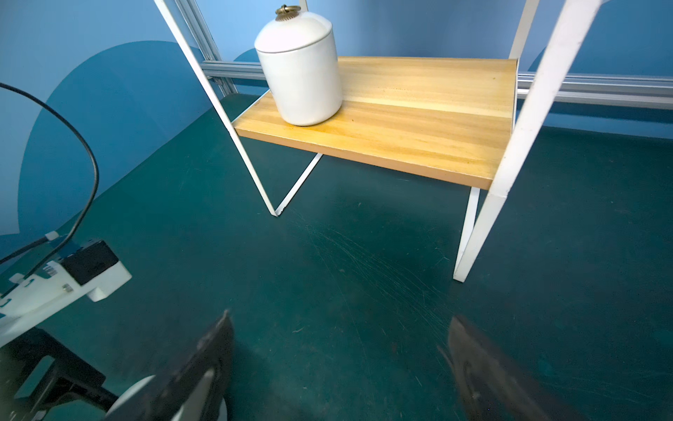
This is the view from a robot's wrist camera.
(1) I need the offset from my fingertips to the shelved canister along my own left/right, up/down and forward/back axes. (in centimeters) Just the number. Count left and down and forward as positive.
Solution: 4, -9, 19
